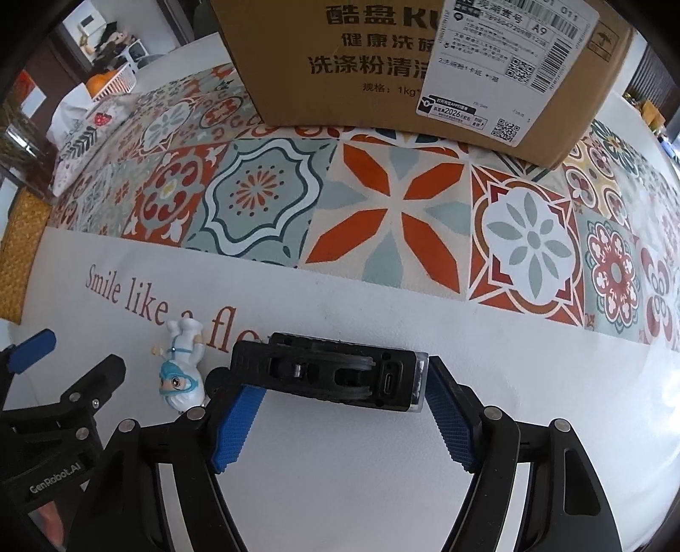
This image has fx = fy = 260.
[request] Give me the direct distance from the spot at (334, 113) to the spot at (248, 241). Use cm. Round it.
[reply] 11
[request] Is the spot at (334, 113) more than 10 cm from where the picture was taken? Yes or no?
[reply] yes
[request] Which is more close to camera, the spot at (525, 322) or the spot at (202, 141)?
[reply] spot at (525, 322)
